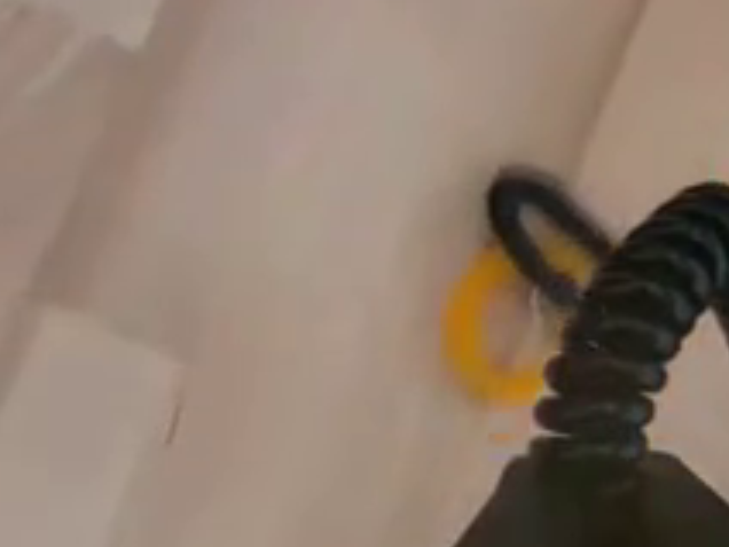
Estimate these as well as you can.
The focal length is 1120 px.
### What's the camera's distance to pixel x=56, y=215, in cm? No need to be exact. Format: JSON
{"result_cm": 33}

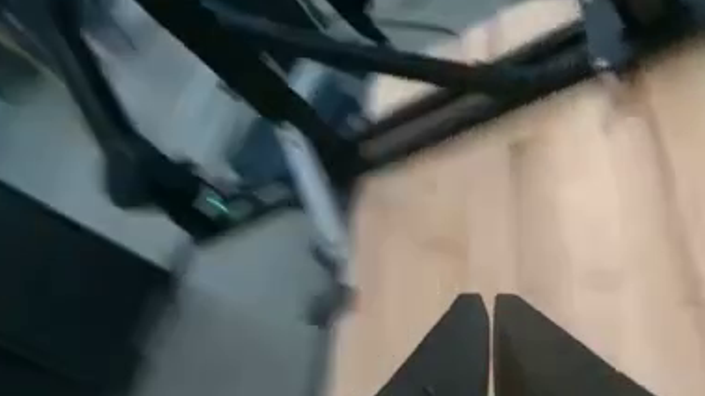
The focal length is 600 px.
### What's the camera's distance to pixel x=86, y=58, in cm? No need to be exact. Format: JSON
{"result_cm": 79}

